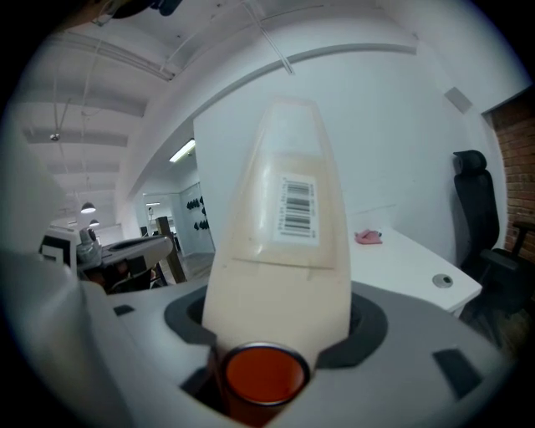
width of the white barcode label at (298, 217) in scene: 26 mm
